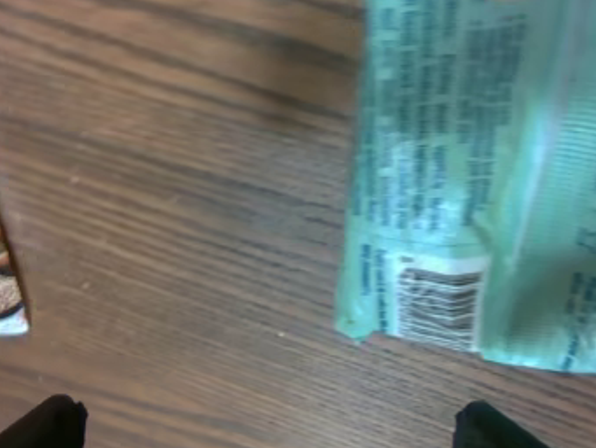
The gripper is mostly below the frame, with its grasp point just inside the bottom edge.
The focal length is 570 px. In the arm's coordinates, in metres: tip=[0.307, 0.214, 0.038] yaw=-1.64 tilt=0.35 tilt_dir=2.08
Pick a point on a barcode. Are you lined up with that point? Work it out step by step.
Barcode: at (437, 294)
Spot straight below the gripper: (342, 263)
Gap right in the picture: about 0.021 m
Gap up in the picture: about 0.016 m (measured parallel to the ground, though from here the point appears below the landing spot)
Picture right, in the arm's axes = (cos(yaw), sin(yaw)) = (cos(-1.64), sin(-1.64)) = (-0.069, -0.998)
Picture up, in the arm's axes = (-sin(yaw), cos(yaw)) = (0.998, -0.069)
Move = gap right * picture right + gap up * picture up = 0.021 * (-0.069, -0.998) + 0.016 * (0.998, -0.069) = (0.015, -0.022) m
Goal = tip + move = (0.307, 0.214) + (0.015, -0.022) = (0.322, 0.192) m
Distance to move = sqrt(0.015^2 + (-0.022)^2) = 0.027 m
Lined up (within 0.02 m)? 0.027 >= 0.02, so no
